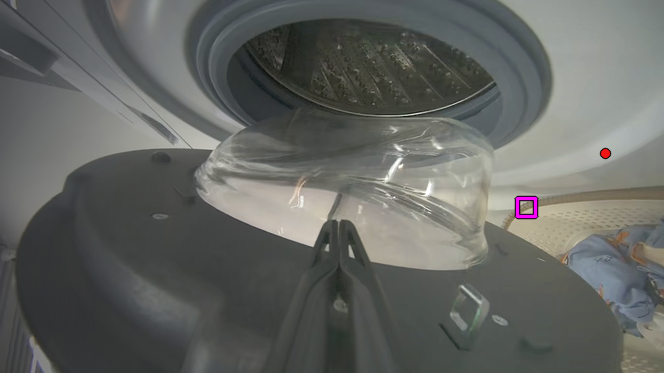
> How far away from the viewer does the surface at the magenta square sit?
About 42.4 cm.
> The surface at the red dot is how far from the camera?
About 21.1 cm.
